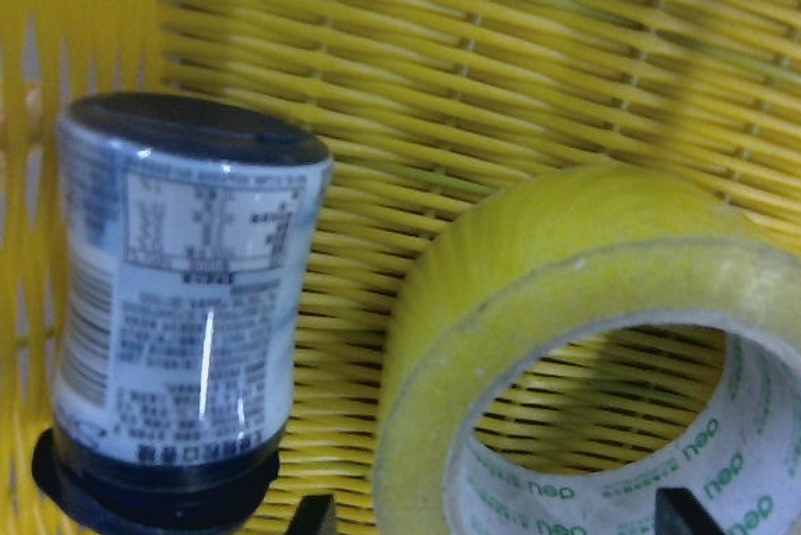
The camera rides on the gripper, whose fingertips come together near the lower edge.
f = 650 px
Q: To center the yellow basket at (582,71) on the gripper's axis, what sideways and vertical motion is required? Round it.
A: Right 0.02 meters, up 0.11 meters
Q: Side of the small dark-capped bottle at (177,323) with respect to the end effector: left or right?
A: Left
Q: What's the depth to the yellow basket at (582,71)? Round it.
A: Approx. 0.15 meters
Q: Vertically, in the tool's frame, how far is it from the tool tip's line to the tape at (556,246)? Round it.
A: Up 0.07 meters
